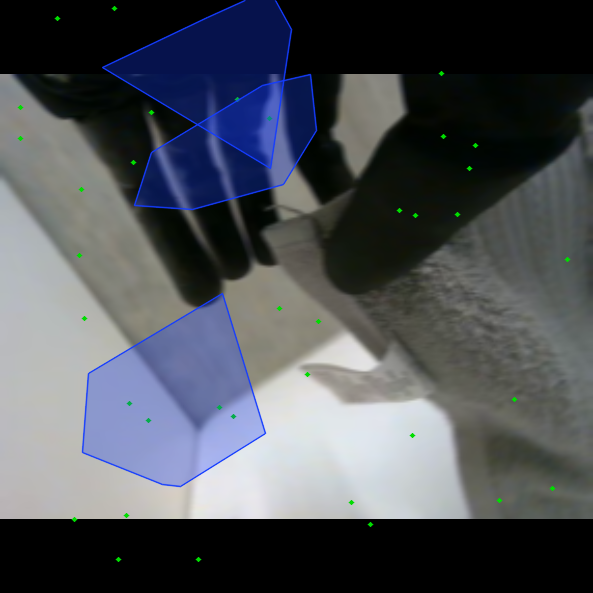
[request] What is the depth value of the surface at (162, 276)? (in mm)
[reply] roughly 679 millimetres
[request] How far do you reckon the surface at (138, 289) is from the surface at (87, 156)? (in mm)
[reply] roughly 239 millimetres
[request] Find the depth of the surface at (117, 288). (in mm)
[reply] roughly 674 millimetres
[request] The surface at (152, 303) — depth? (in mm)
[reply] roughly 693 millimetres
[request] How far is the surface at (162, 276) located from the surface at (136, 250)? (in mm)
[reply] roughly 64 millimetres
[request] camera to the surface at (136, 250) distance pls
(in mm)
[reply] roughly 659 millimetres
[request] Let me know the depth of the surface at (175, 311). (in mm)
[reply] roughly 706 millimetres
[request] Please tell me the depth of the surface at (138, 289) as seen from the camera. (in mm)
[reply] roughly 681 millimetres
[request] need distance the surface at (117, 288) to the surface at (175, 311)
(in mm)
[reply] roughly 113 millimetres
